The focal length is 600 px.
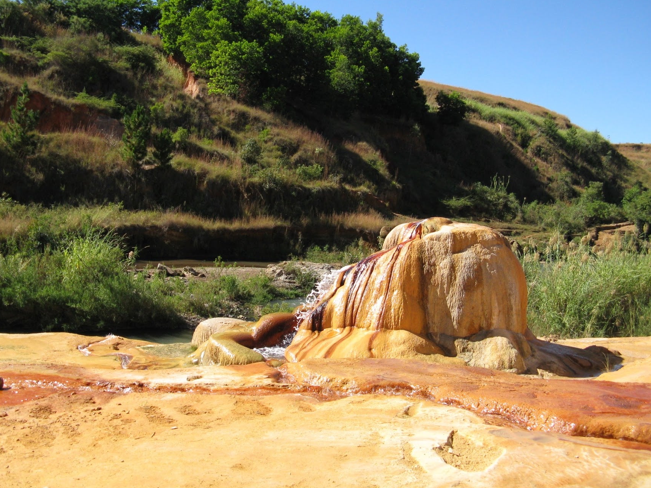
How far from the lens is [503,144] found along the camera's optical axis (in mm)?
41557

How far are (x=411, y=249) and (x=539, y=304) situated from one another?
424cm

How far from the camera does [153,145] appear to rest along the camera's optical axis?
20926mm

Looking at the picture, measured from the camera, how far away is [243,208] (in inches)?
849

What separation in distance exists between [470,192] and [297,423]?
30552 mm

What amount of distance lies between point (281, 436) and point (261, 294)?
8.67 meters

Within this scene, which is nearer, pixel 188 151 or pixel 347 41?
pixel 188 151

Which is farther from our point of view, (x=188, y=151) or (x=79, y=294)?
(x=188, y=151)

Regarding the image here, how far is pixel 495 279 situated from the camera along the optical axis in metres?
6.11

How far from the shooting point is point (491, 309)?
6.08 meters

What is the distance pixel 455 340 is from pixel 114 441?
3.54 meters

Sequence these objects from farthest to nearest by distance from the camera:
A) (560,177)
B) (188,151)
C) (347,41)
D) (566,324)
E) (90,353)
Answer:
(560,177) > (347,41) > (188,151) > (566,324) > (90,353)

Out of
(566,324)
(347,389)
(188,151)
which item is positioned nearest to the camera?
(347,389)

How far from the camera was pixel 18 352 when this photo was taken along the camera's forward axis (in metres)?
6.31

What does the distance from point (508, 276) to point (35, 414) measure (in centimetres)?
449

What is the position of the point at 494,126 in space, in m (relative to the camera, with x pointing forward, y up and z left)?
(43.80, 8.53, -12.26)

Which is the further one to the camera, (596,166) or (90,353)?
(596,166)

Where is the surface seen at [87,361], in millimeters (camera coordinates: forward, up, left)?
(6102, -1191, 2425)

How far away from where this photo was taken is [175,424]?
4006 millimetres

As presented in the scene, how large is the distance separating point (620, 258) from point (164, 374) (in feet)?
25.2

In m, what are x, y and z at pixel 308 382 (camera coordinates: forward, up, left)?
(4.99, -1.15, 0.14)

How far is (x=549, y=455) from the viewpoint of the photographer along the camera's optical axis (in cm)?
325

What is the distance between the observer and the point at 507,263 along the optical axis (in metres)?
6.27
